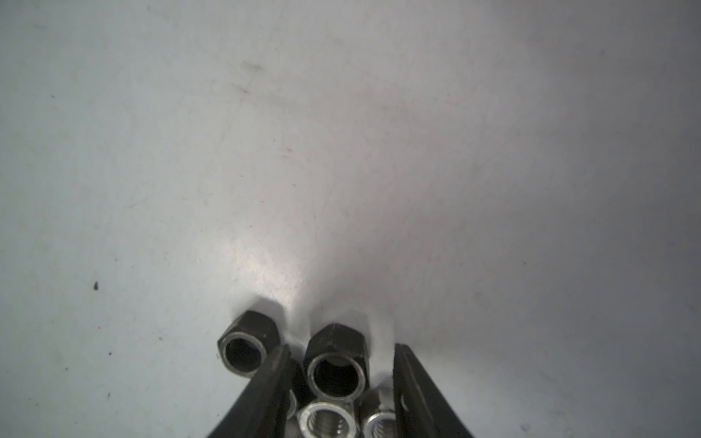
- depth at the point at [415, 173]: 3.3 inches
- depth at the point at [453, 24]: 2.9 inches
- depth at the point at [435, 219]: 3.4 inches
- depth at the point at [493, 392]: 3.9 inches
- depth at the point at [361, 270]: 3.7 inches
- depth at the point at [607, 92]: 2.9 inches
